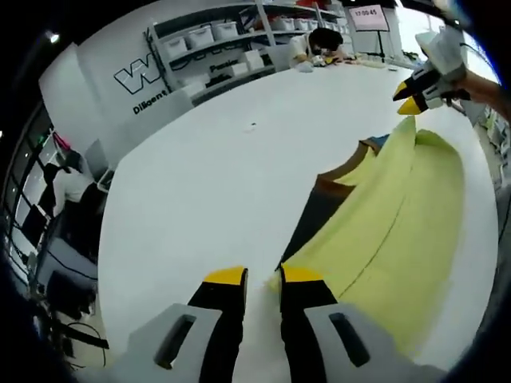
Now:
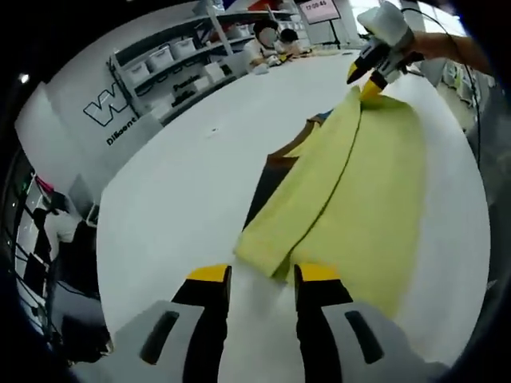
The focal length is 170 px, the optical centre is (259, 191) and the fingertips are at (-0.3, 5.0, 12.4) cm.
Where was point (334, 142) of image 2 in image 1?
[390, 175]
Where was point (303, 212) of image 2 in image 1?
[358, 251]
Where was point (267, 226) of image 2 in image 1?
[320, 259]
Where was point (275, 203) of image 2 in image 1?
[326, 235]
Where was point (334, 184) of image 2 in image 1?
[390, 226]
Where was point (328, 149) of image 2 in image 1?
[383, 186]
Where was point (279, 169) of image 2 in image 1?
[330, 195]
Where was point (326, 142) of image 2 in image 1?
[383, 174]
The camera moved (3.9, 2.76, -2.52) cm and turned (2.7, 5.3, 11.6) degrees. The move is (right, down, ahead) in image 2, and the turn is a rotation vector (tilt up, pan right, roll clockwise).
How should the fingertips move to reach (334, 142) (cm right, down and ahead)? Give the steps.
Same point in image 1: (390, 175)
Lens distortion: too large to triangulate
Estimated depth ≈ 20.5 cm
Right of the camera ≈ 10.1 cm
Down from the camera ≈ -6.6 cm
From the fingertips = (right, down, depth) − fingertips = (10.1, -6.6, 20.5) − (-0.3, 5.0, 12.4) = (10.4, -11.6, 8.1) cm
Between the fingers? no
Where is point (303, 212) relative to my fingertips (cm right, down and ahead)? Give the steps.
Same point in image 1: (358, 251)
Lens distortion: too large to triangulate
Estimated depth ≈ 15.5 cm
Right of the camera ≈ 4.2 cm
Down from the camera ≈ 2.0 cm
From the fingertips = (right, down, depth) − fingertips = (4.2, 2.0, 15.5) − (-0.3, 5.0, 12.4) = (4.5, -3.0, 3.1) cm
Between the fingers? no
